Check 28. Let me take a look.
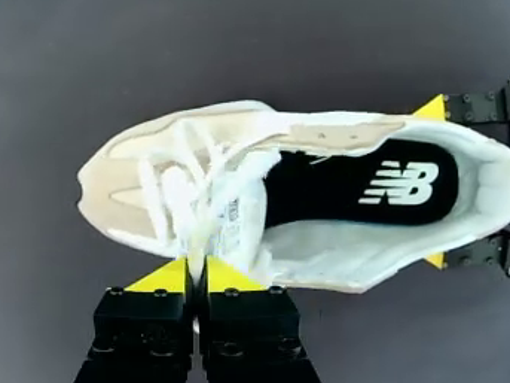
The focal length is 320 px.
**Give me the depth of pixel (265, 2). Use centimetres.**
22.6

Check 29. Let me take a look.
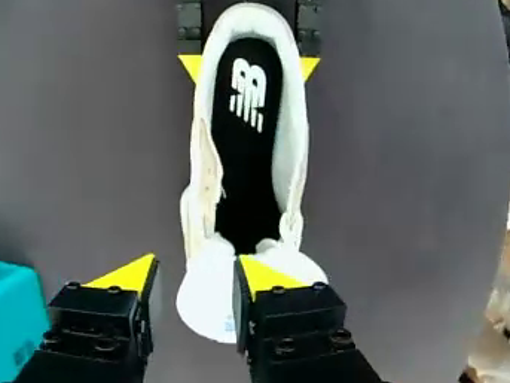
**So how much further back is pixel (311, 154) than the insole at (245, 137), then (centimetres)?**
4.5

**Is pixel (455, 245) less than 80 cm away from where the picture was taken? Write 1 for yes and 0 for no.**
1

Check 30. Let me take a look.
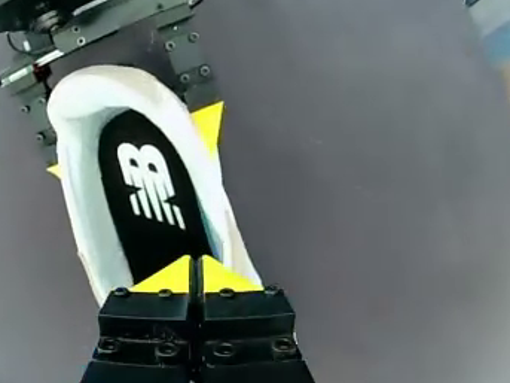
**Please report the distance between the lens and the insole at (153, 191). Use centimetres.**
18.7

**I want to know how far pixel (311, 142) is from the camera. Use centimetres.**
24.1

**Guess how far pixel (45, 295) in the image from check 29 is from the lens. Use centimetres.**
32.5

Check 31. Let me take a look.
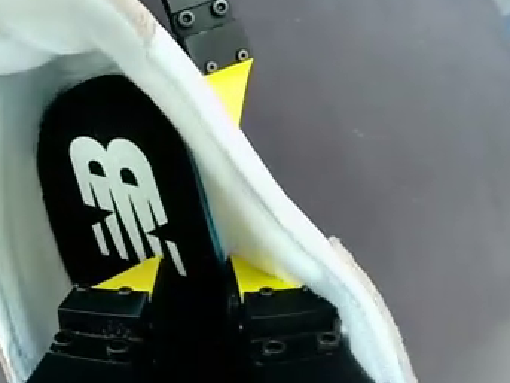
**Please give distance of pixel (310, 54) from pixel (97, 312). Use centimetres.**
16.3

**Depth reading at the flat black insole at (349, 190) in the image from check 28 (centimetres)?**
20.6

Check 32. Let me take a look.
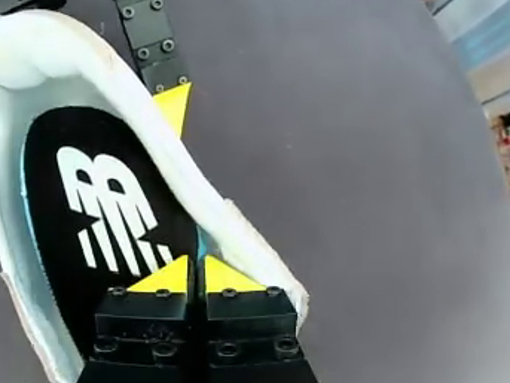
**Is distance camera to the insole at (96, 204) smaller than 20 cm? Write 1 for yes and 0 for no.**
1

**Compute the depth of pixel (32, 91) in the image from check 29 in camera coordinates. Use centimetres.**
27.8

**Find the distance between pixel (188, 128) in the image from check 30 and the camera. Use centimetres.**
13.0

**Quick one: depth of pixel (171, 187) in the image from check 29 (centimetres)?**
30.9

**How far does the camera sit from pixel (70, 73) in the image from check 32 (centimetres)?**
7.8

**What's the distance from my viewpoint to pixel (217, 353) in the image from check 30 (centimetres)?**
6.9

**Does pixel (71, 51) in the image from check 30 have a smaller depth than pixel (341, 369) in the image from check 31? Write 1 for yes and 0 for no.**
0

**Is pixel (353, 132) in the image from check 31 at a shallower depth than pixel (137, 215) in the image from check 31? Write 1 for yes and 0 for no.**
0

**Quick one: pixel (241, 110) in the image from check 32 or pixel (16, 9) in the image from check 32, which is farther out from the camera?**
pixel (241, 110) in the image from check 32

